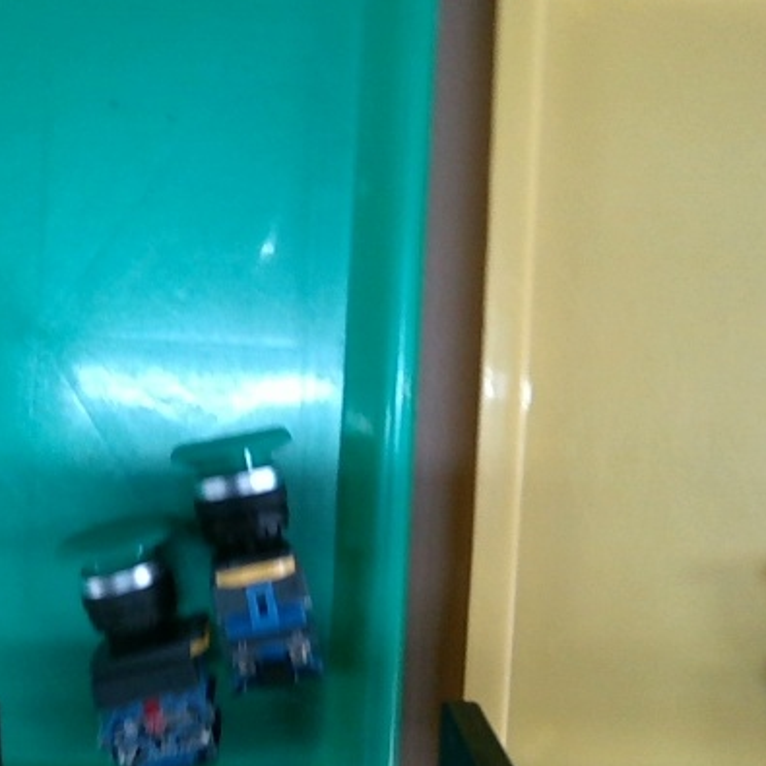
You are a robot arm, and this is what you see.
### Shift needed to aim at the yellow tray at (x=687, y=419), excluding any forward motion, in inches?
right 6.2 inches, then up 2.3 inches

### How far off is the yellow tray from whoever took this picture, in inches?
10.4 inches

